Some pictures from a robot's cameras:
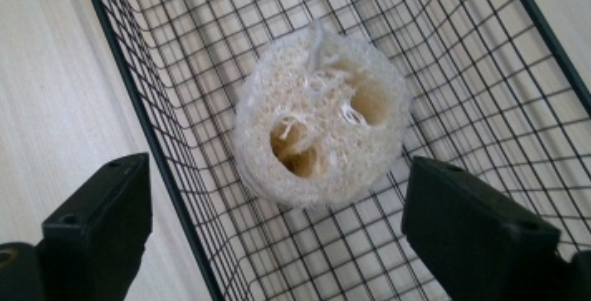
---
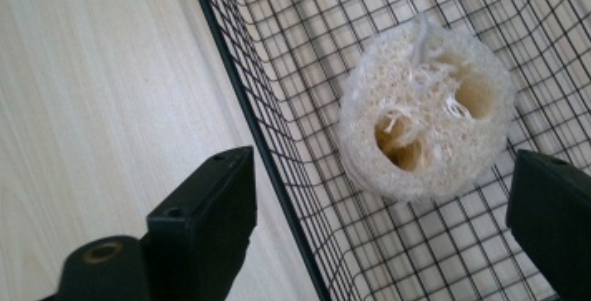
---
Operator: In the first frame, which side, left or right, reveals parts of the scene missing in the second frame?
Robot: right
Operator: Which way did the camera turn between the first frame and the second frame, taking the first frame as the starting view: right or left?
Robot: left
